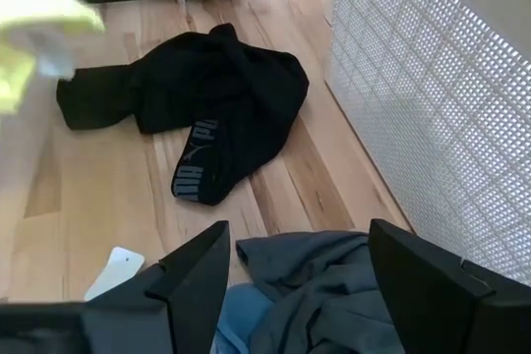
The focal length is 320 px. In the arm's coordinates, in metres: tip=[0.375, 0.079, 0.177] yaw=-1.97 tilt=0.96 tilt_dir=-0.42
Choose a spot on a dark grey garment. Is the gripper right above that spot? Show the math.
Dark grey garment: at (309, 266)
Spot straight below the gripper: (285, 313)
Offset right in the image ≈ 0.020 m
Offset up in the image ≈ 0.038 m
Image right, in the arm's axes = (cos(yaw), sin(yaw)) = (cos(-1.97), sin(-1.97)) = (-0.389, -0.921)
Image up, in the arm's axes = (-sin(yaw), cos(yaw)) = (0.921, -0.389)
Move = offset right × image right + offset up × image up = 0.020 × (-0.389, -0.921) + 0.038 × (0.921, -0.389) = (0.027, -0.033) m
Target = tip + move = (0.375, 0.079) + (0.027, -0.033) = (0.402, 0.046) m
Length of the move = √(0.027² + (-0.033)²) = 0.043 m
Lined up (within 0.02 m)? 0.043 ≥ 0.02, so no
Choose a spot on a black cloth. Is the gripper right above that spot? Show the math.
Black cloth: at (223, 87)
Spot straight below the gripper: (285, 313)
Offset right in the image ≈ -0.065 m
Offset up in the image ≈ 0.242 m
Image right, in the arm's axes = (cos(yaw), sin(yaw)) = (cos(-1.97), sin(-1.97)) = (-0.389, -0.921)
Image up, in the arm's axes = (-sin(yaw), cos(yaw)) = (0.921, -0.389)
Move = offset right × image right + offset up × image up = -0.065 × (-0.389, -0.921) + 0.242 × (0.921, -0.389) = (0.248, -0.034) m
Target = tip + move = (0.375, 0.079) + (0.248, -0.034) = (0.623, 0.045) m
Length of the move = √(0.248² + (-0.034)²) = 0.250 m
Lined up (within 0.02 m)? 0.250 ≥ 0.02, so no
